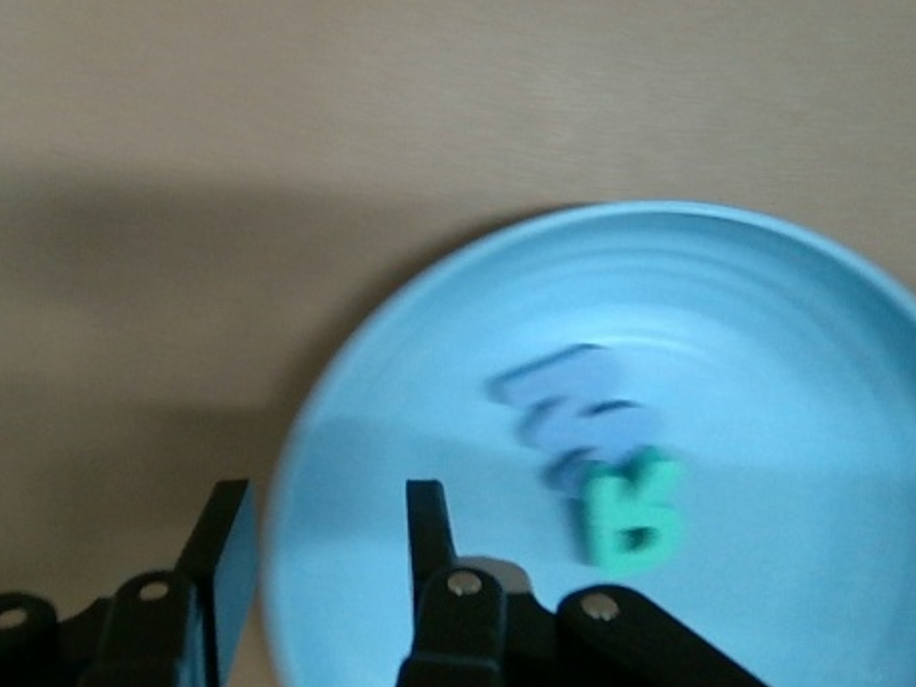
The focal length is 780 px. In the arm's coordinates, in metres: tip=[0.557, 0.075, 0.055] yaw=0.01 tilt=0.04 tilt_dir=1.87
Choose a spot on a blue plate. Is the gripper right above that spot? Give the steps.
Blue plate: at (828, 424)
Spot straight below the gripper: (340, 447)
Offset right in the picture ≈ 0.137 m
Offset up in the picture ≈ 0.001 m
Picture right, in the arm's axes = (cos(yaw), sin(yaw)) = (cos(0.01), sin(0.01)) = (1.000, 0.010)
Picture up, in the arm's axes = (-sin(yaw), cos(yaw)) = (-0.010, 1.000)
Move = offset right · picture right + offset up · picture up = 0.137 · (1.000, 0.010) + 0.001 · (-0.010, 1.000) = (0.137, 0.002) m
Goal = tip + move = (0.557, 0.075) + (0.137, 0.002) = (0.694, 0.077) m
Distance to move = √(0.137² + 0.002²) = 0.137 m
Lined up (within 0.02 m)? 0.137 ≥ 0.02, so no
